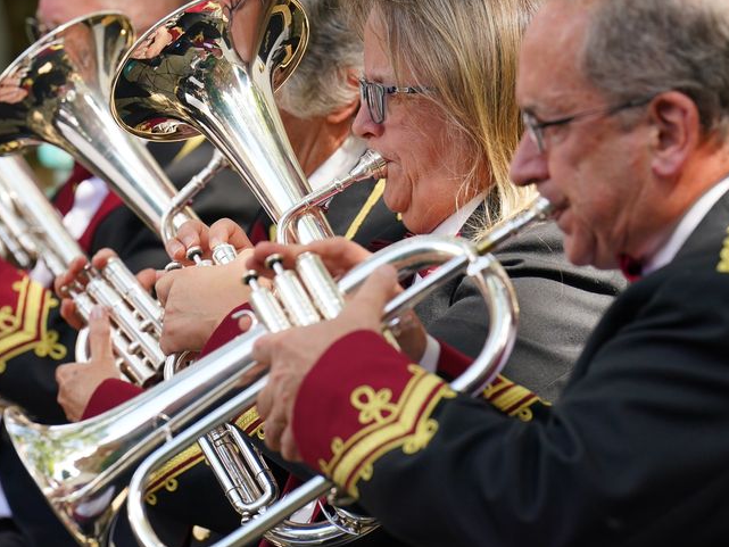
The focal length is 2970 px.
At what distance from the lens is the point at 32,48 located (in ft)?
18.6

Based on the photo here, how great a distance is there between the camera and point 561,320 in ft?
13.8

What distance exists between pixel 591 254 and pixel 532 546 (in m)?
0.53

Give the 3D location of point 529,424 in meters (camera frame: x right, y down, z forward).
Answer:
(0.18, 0.16, 3.17)

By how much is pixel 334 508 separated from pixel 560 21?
1046mm

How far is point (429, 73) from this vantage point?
4478 millimetres

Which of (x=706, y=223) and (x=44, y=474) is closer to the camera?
(x=706, y=223)

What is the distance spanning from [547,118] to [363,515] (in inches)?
35.1

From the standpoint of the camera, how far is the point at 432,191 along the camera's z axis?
4.57 m

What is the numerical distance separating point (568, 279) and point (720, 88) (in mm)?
1144

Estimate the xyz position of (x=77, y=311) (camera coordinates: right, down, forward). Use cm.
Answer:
(-54, 7, 556)

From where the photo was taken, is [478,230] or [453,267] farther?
[478,230]

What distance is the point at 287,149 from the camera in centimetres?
489

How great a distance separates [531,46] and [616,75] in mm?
224

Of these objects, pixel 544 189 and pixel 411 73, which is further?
pixel 411 73

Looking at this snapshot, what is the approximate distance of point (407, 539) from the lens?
3.23 meters

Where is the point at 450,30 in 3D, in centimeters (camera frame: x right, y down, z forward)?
(13, -36, 444)

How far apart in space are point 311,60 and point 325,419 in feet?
8.16

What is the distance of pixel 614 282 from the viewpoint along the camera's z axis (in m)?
4.39

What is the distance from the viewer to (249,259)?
3.69 metres

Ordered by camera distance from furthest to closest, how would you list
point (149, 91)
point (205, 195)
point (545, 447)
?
1. point (205, 195)
2. point (149, 91)
3. point (545, 447)

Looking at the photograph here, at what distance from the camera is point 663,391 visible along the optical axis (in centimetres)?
300

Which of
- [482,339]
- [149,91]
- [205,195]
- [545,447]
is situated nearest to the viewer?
[545,447]
